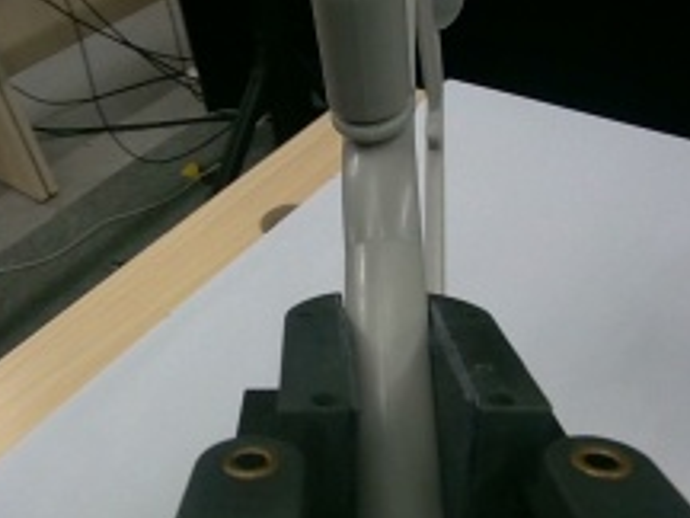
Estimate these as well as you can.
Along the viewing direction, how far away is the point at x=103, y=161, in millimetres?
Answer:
About 1846 millimetres.
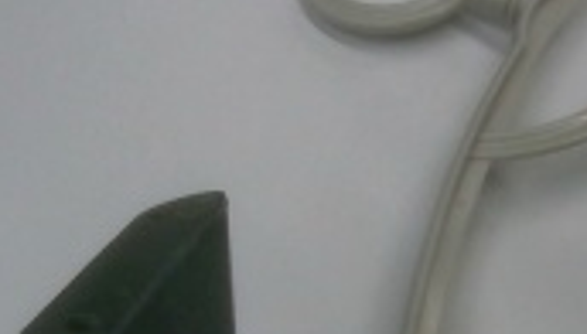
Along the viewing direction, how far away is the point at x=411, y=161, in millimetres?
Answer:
About 219 millimetres.
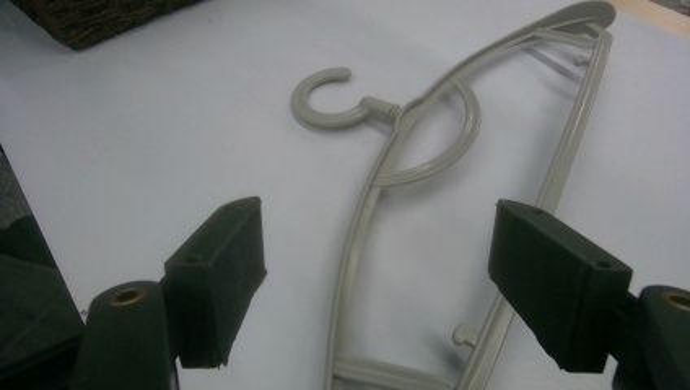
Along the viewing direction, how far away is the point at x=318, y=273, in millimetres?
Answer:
About 193 millimetres.
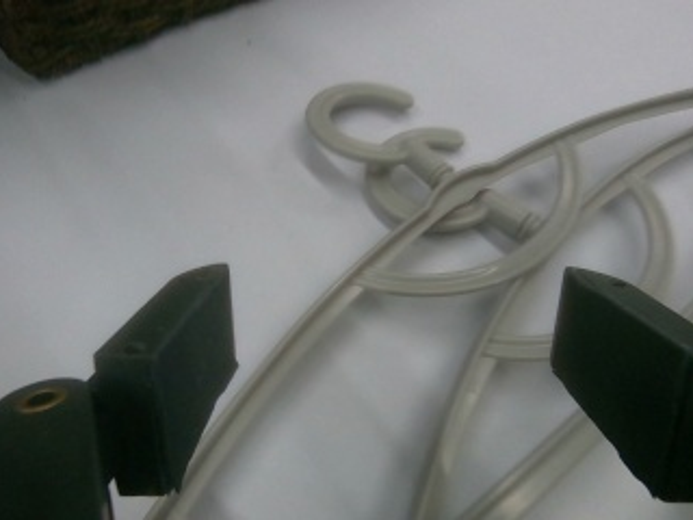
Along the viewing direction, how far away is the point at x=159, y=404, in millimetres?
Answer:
About 68 millimetres.
